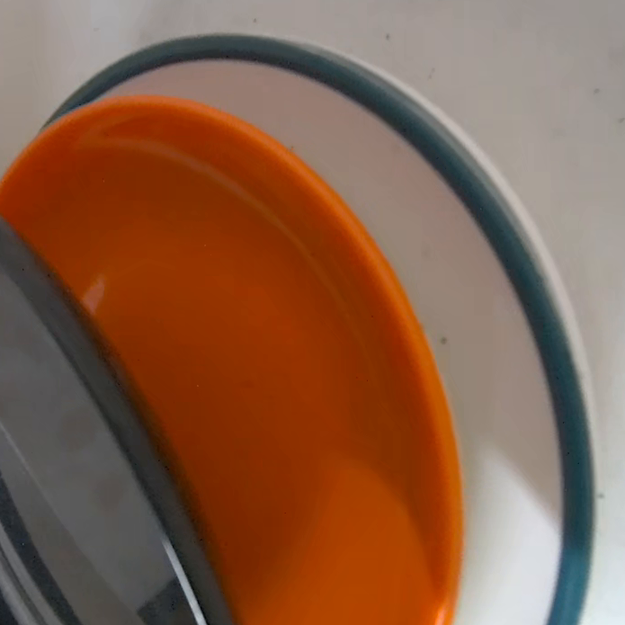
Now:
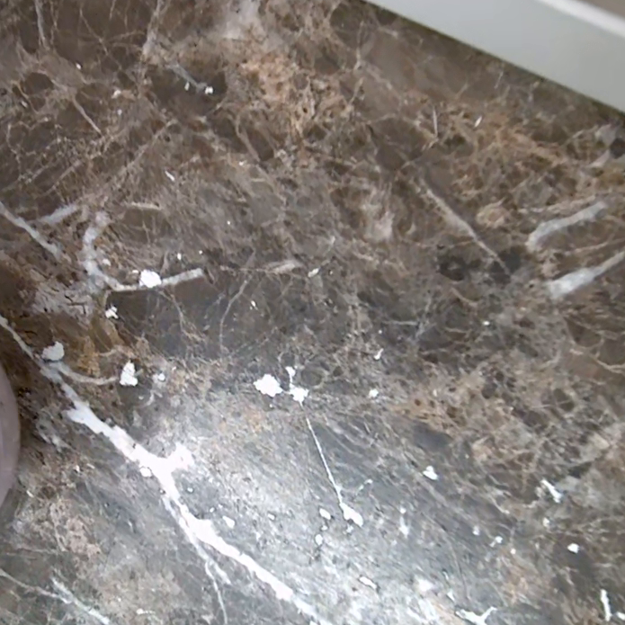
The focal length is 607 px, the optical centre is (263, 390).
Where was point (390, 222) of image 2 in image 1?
out of view
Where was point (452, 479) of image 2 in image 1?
out of view
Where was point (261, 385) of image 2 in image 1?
out of view
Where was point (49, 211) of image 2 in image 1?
out of view
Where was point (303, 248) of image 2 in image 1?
out of view
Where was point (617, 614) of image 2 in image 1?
out of view
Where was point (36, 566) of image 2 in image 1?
out of view
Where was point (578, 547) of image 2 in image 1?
out of view
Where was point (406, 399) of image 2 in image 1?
out of view
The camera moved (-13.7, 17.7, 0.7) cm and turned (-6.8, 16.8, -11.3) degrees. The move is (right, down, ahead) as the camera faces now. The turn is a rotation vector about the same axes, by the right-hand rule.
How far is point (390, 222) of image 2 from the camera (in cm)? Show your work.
Match in image 1: out of view, so can't triangulate
Depth ~ 20.9 cm
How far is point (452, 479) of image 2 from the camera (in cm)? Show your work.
Match in image 1: out of view, so can't triangulate
Depth ~ 21.6 cm
